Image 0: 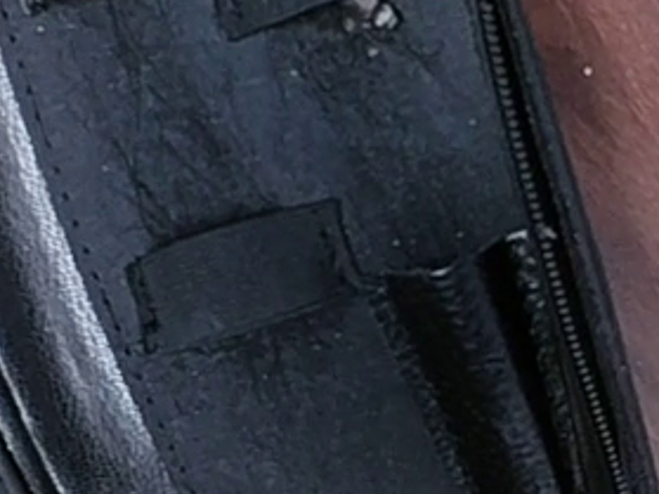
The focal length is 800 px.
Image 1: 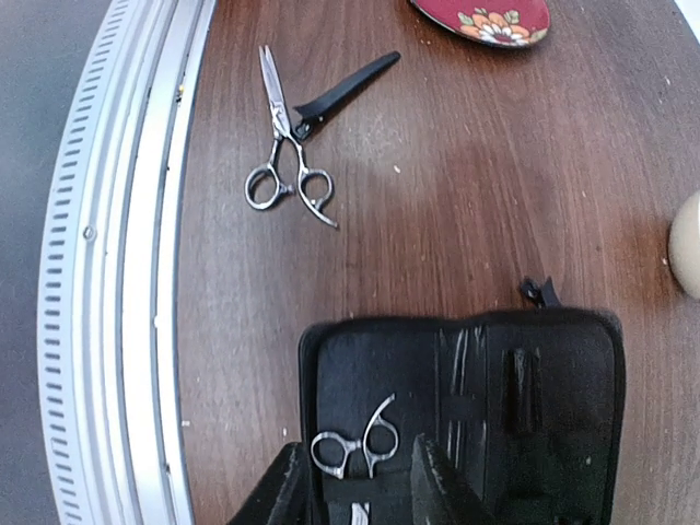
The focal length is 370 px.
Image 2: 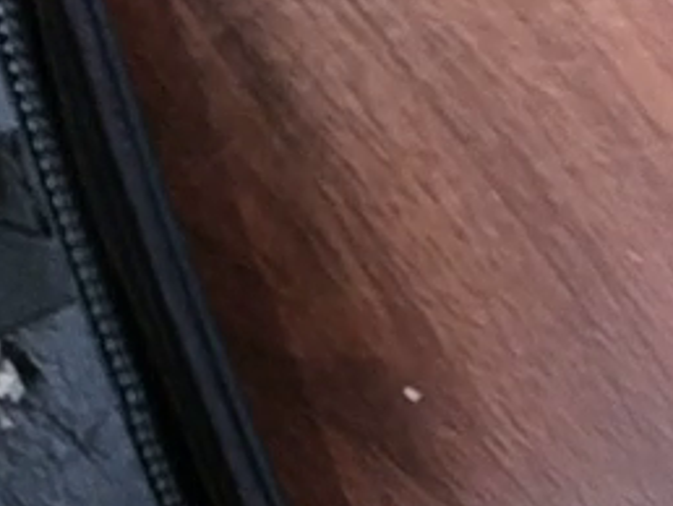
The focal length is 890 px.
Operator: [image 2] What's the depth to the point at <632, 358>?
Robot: 0.108 m
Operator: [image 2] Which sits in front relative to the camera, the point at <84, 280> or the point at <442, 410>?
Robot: the point at <84, 280>
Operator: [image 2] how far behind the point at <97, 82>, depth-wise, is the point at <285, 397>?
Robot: 0.020 m
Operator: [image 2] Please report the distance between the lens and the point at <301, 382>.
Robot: 0.107 m
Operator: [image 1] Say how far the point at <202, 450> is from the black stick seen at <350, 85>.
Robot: 0.283 m
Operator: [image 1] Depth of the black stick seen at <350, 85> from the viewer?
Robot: 0.261 m
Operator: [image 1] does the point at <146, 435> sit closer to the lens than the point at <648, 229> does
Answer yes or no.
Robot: yes
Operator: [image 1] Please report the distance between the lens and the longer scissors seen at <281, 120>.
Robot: 0.258 m
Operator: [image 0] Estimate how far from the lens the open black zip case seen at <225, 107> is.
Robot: 0.137 m
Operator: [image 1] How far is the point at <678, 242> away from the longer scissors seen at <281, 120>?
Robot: 0.345 m
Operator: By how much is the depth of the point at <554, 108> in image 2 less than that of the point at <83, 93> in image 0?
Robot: 0.038 m
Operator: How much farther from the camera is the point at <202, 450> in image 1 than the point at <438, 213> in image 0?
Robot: 0.078 m
